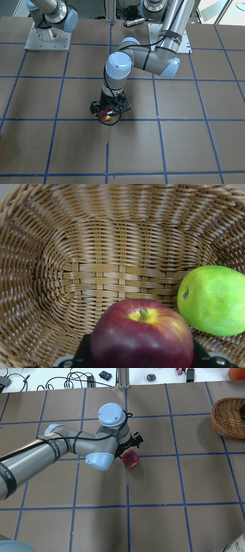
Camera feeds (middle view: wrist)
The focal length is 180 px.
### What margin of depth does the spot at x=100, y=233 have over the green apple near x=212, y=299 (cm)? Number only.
5.9

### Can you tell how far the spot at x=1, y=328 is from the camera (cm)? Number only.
18.1

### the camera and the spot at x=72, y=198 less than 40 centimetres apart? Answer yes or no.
yes

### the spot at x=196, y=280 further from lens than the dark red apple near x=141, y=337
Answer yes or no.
yes

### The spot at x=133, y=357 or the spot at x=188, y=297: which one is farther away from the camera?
spot at x=188, y=297

